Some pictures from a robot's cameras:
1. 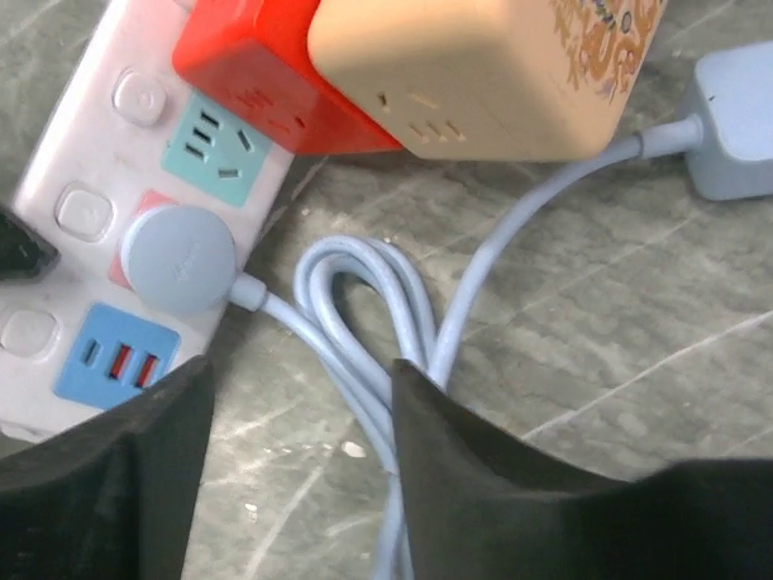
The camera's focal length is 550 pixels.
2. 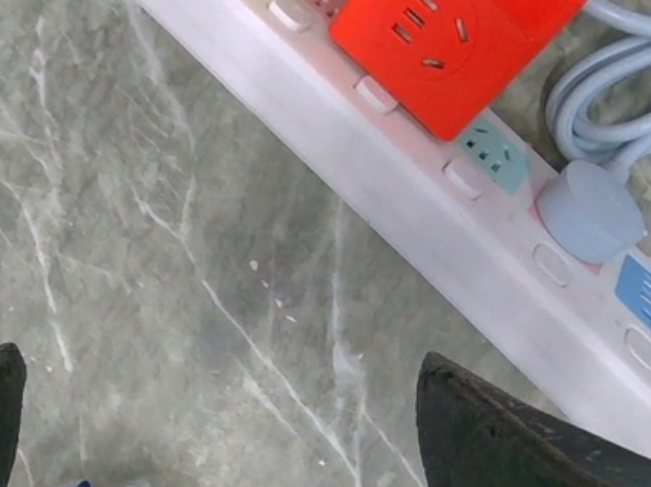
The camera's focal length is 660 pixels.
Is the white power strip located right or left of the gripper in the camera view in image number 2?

right

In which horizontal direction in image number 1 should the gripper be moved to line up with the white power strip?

left

